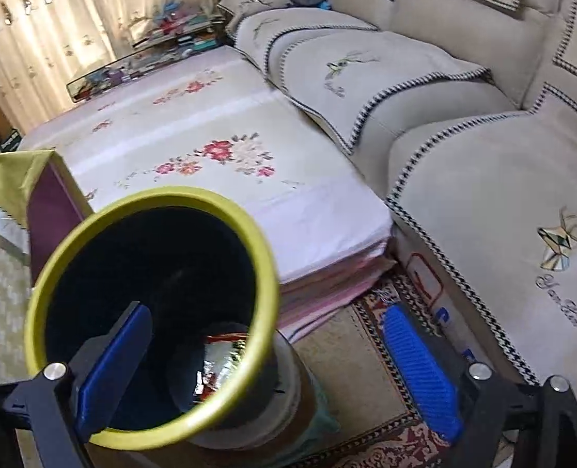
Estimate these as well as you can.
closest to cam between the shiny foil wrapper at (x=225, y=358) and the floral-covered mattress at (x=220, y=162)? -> Closer: the shiny foil wrapper
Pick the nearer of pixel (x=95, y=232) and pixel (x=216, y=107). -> It looks like pixel (x=95, y=232) is nearer.
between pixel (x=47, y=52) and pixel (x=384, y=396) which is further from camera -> Pixel (x=47, y=52) is the more distant one.
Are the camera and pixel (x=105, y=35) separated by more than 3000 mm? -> no
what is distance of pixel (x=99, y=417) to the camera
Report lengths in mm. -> About 61 mm from the camera.
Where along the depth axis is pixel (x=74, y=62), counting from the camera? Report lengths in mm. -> 1936 mm from the camera.
